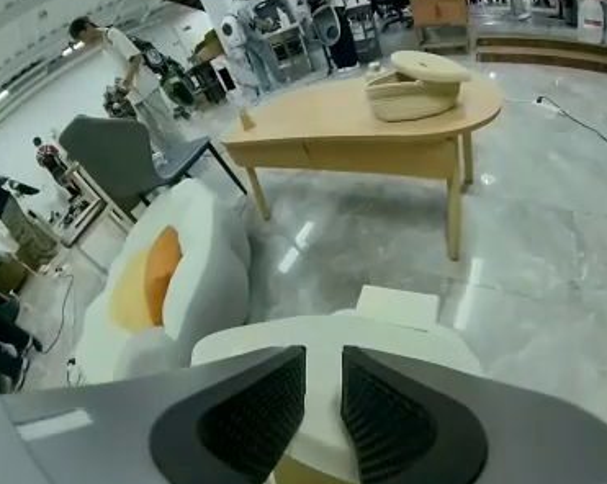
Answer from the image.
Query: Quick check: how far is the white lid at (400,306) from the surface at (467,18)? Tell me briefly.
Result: Best guess: 315 centimeters.
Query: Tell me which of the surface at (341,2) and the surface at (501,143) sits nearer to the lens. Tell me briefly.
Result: The surface at (501,143).
